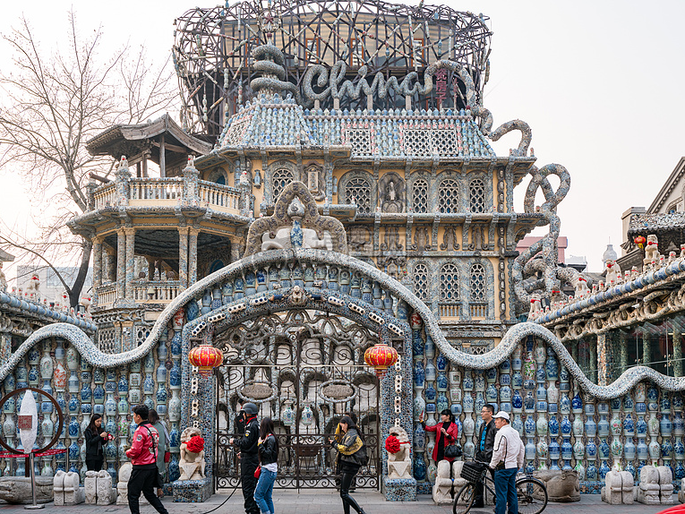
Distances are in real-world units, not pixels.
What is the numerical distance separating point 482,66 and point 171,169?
13739 millimetres

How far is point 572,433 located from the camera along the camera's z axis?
11629 millimetres

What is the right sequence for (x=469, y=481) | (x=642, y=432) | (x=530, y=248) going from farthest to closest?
(x=530, y=248)
(x=642, y=432)
(x=469, y=481)

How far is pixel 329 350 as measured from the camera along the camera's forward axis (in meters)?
12.1

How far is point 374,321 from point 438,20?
23591 mm

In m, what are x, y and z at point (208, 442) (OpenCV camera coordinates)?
(-1.96, 2.71, 11.41)

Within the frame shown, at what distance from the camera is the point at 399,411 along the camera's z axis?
37.7 feet

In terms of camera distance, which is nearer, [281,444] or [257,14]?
[281,444]

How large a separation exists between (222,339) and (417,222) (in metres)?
15.5

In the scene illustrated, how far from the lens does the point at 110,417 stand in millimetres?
11640

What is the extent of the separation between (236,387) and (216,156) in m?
14.7

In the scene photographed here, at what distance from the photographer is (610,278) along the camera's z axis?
51.4 ft

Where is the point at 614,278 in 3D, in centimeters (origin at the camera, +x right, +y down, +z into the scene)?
(532, 41, 1548)

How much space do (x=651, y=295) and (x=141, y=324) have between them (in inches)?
538

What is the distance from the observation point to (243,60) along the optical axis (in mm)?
31516

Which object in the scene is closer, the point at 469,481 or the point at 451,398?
the point at 469,481

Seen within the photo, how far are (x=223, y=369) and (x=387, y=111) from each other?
17053 mm

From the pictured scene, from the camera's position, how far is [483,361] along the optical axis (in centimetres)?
1178

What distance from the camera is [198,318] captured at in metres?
11.7

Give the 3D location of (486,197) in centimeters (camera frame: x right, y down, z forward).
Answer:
(489, -202, 2673)

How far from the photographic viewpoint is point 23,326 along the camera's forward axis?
17.8 metres

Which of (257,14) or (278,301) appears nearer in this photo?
(278,301)

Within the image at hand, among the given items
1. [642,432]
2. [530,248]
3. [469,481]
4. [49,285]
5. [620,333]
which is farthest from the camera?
[49,285]
